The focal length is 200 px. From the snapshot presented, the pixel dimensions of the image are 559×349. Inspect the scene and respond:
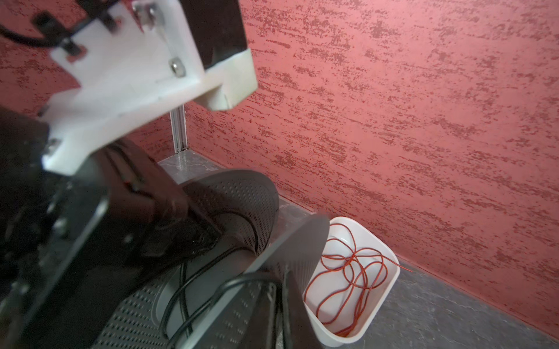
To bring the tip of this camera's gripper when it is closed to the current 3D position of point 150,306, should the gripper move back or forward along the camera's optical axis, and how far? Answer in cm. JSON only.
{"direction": "forward", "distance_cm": 4.3}

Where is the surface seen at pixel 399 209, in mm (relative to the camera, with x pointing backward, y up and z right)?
(-475, -91, 298)

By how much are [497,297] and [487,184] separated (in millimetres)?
287

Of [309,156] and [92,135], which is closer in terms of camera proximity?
[92,135]

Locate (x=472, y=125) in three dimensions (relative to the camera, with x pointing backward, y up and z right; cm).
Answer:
(-35.0, 7.3, 35.0)

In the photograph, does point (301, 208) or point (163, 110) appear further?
point (301, 208)

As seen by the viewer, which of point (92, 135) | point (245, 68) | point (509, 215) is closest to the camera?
point (92, 135)

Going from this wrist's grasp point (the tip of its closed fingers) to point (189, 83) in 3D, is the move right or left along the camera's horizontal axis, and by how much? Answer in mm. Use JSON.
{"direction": "left", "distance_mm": 33}

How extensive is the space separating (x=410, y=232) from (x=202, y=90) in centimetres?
57.1

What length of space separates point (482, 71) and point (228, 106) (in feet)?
1.43

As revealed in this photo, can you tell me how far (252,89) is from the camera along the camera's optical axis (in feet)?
0.34

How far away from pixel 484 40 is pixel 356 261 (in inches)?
17.45

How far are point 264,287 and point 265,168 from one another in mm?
558

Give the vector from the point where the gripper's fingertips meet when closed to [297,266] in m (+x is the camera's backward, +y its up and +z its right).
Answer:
(-0.030, -0.007, 0.014)

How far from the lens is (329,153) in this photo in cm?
50.3

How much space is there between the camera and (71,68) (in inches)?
2.41

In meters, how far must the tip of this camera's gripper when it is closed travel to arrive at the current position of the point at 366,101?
0.41

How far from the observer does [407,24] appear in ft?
1.10

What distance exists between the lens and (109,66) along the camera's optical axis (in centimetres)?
6.7

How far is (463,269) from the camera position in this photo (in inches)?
18.24

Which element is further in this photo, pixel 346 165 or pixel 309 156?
pixel 309 156

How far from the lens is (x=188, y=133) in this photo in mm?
747

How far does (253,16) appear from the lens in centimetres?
45.3

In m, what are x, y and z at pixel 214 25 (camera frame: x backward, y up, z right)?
(-0.078, 0.053, -0.024)

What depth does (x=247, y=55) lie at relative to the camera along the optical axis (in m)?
0.09

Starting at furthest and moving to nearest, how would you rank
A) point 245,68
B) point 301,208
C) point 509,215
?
point 301,208 > point 509,215 > point 245,68

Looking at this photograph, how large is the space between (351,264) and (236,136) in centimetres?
46.6
